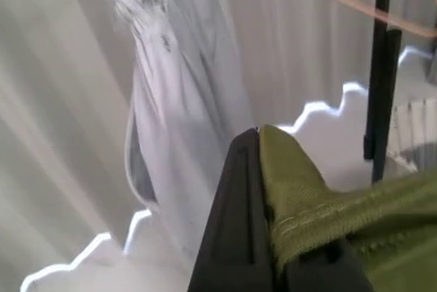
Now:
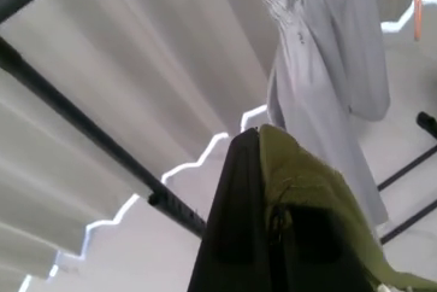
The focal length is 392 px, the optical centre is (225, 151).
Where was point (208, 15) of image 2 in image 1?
[94, 95]
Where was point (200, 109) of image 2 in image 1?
[79, 202]
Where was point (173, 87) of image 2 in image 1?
[46, 173]
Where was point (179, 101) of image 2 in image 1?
[53, 191]
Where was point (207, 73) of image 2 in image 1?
[90, 160]
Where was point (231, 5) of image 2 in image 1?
[120, 88]
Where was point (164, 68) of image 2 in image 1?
[34, 149]
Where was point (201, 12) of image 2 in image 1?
[85, 92]
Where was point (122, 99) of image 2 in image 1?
out of view
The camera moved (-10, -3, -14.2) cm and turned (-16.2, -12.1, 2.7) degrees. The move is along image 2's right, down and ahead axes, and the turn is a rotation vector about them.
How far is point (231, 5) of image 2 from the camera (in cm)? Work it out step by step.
In image 1: (120, 88)
Lens distortion: small
Corrected for the turn = (120, 88) rotated by (16.2, 12.1, -2.7) degrees = (195, -27)
Disparity in x = 195 - 231 = -36 px
Pixels from centre = 195 - 225 = -30 px
Depth = (focal length * move right - pixels from centre * move ahead) / disparity = (392 * (-10) - (-30) * (-14.2)) / (-36) = (-3920 - 426) / (-36) = -4346 / (-36) = 120.7 cm
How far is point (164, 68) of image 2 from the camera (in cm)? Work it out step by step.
In image 1: (34, 149)
Lens distortion: small
Corrected for the turn = (34, 149) rotated by (16.2, 12.1, -2.7) degrees = (121, 46)
Disparity in x = 121 - 164 = -43 px
Pixels from centre = 121 - 225 = -104 px
Depth = (focal length * move right - pixels from centre * move ahead) / disparity = (392 * (-10) - (-104) * (-14.2)) / (-43) = (-3920 - 1476.8) / (-43) = -5396.8 / (-43) = 125.5 cm
